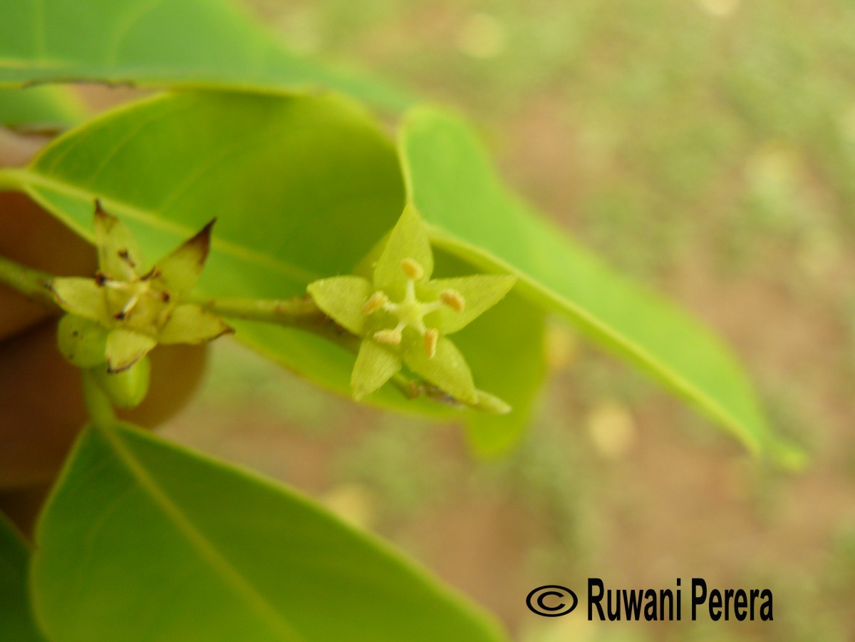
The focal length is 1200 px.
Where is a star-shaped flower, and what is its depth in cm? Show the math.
Position in the image: (410, 315)
Endpoints: (346, 275), (505, 406)
Span in the image = √((505 − 346)² + (406 − 275)²) = 206 px
Real span ≈ 1.7 cm
Distance from the camera = focal length × real span ÷ span in the image = 1200 × 1.7 ÷ 206 = 9.9 cm
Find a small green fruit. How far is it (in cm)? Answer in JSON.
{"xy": [125, 384], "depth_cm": 10.4}
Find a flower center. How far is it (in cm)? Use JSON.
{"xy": [411, 309], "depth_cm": 10.0}
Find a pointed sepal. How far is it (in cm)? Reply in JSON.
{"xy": [192, 326], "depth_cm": 10.0}
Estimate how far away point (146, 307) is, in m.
0.100
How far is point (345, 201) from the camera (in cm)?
12.7
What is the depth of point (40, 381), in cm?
14.5
